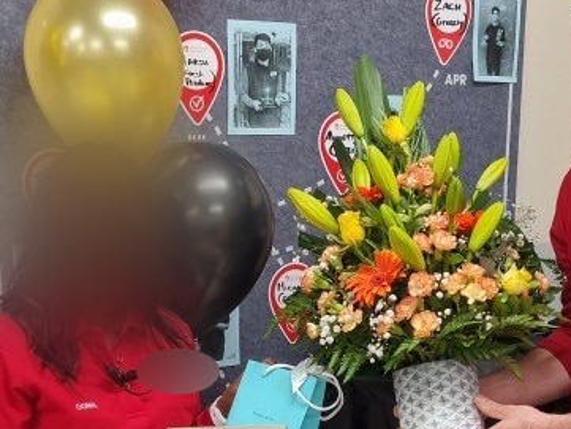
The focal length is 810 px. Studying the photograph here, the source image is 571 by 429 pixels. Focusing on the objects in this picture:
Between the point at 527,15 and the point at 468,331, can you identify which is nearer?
the point at 468,331

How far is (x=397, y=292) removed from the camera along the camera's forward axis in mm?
1103

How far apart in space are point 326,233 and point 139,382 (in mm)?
334

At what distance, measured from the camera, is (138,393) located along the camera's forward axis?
1.14 m

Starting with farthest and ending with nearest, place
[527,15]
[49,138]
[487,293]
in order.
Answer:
[527,15], [49,138], [487,293]

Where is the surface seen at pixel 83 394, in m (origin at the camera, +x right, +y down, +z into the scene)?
(-0.26, 0.24, 1.10)

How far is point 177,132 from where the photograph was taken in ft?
5.19

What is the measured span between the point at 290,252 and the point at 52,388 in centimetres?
71

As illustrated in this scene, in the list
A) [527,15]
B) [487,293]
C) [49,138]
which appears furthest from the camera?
[527,15]

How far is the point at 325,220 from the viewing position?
1151mm

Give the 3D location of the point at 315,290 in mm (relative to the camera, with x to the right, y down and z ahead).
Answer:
(44, 109, 1171)

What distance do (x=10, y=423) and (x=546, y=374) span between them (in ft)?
2.63

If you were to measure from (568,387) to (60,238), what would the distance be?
2.71 feet

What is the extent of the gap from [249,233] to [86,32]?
364 mm

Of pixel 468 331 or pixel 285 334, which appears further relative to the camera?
pixel 285 334

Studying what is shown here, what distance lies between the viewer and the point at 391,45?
5.63ft

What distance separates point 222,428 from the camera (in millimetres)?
1105

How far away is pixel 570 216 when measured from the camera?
4.29ft

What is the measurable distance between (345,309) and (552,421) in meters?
0.35

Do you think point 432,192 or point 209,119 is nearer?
point 432,192

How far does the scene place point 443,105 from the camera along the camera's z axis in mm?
1785

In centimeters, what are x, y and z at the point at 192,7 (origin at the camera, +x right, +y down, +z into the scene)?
(-17, -38, 154)

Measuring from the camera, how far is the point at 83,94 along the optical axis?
1.18 metres
